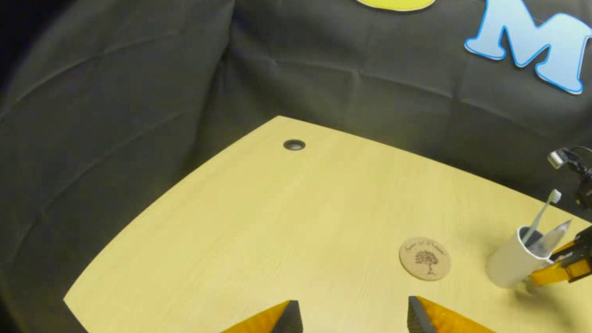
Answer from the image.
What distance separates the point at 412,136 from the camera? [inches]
approx. 31.4 in
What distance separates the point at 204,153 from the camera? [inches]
approx. 46.8 in
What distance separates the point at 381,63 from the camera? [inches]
approx. 29.4 in
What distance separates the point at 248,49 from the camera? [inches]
approx. 37.0 in
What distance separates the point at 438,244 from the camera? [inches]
approx. 15.5 in
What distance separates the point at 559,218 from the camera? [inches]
approx. 17.8 in
